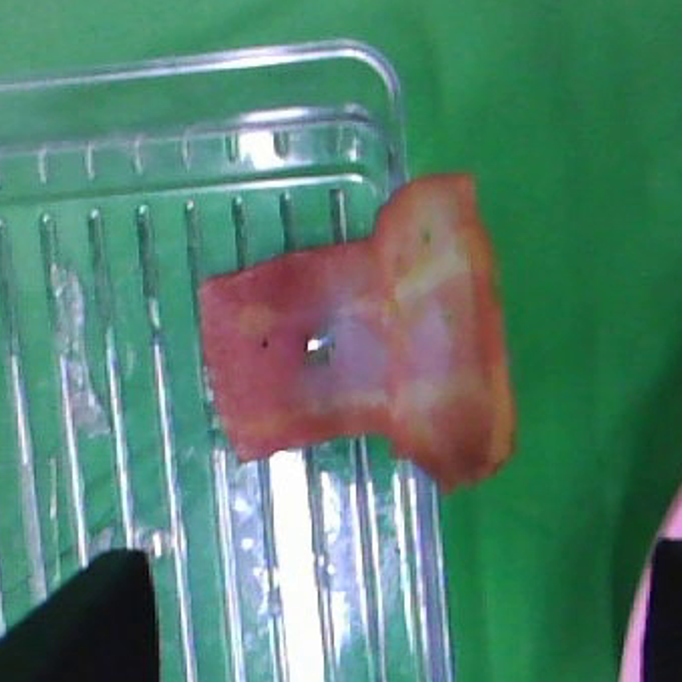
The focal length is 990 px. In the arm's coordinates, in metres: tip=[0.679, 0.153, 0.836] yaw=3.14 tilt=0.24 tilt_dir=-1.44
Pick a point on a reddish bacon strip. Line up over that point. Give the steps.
Reddish bacon strip: pixel (363, 328)
Going straight down, the gripper lands at: (402, 438)
Gap right in the picture ≈ -0.009 m
Gap up in the picture ≈ 0.024 m
Picture right, in the arm's axes = (cos(yaw), sin(yaw)) = (cos(3.14), sin(3.14)) = (-1.000, 0.002)
Picture up, in the arm's axes = (-sin(yaw), cos(yaw)) = (-0.002, -1.000)
Move = gap right * picture right + gap up * picture up = -0.009 * (-1.000, 0.002) + 0.024 * (-0.002, -1.000) = (0.009, -0.024) m
Target = tip + move = (0.679, 0.153) + (0.009, -0.024) = (0.688, 0.129) m
Distance to move = sqrt(0.009^2 + (-0.024)^2) = 0.026 m
Lined up before moving (within 0.02 m)? 0.026 >= 0.02, so no
